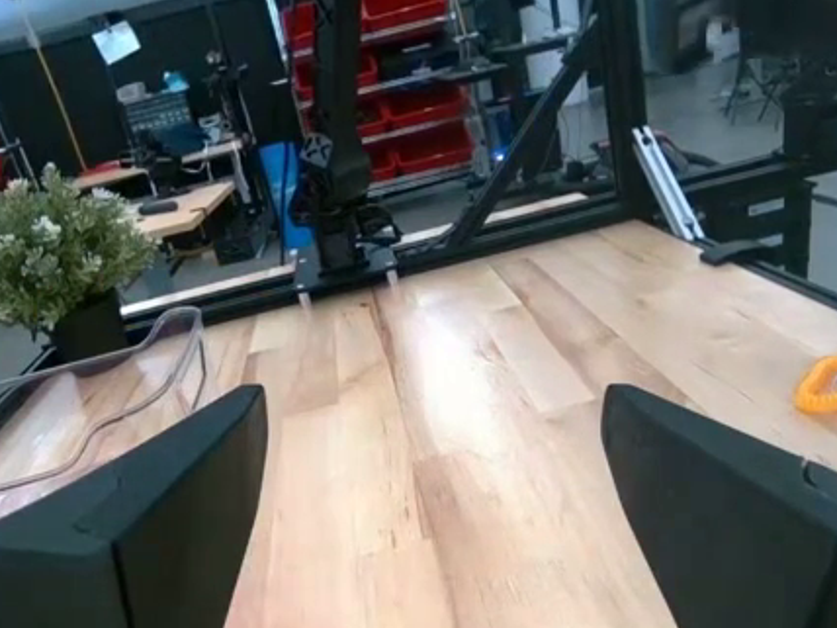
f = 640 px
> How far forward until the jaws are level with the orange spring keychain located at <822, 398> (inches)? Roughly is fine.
About 9 inches
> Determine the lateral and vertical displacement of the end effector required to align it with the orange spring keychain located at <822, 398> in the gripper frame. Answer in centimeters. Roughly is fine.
25 centimeters to the right and 12 centimeters down
